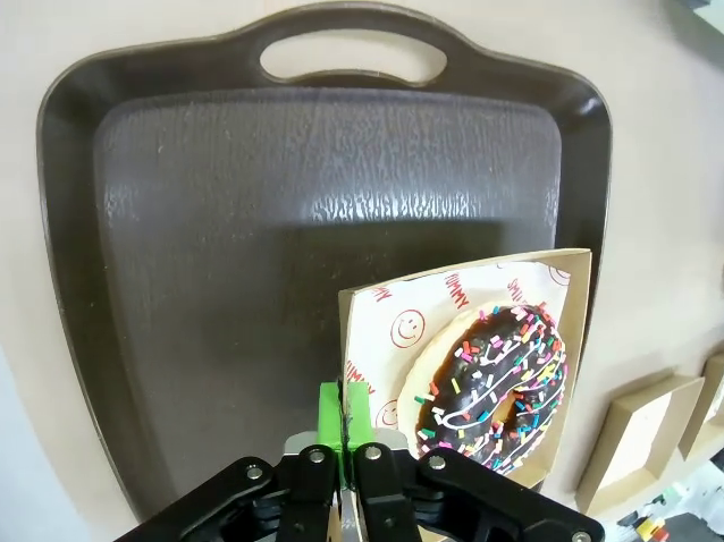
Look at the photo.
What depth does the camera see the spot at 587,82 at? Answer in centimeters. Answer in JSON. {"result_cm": 18.6}
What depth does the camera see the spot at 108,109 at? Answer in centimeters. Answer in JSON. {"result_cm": 15.8}
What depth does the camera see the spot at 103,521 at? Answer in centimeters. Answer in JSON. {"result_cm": 22.1}
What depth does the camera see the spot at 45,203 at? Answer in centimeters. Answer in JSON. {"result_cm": 13.9}
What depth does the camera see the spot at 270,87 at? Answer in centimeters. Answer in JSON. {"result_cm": 17.8}
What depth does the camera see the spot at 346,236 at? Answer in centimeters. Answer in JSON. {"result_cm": 20.7}
